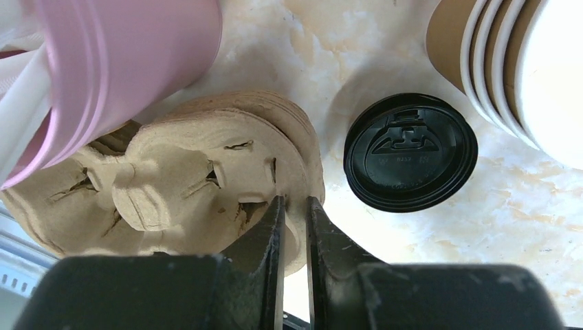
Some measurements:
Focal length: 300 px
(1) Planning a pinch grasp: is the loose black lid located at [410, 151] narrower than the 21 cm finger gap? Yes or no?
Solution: Yes.
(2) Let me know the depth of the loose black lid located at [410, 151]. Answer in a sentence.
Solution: From the lens, the loose black lid located at [410, 151] is about 22.3 cm away.
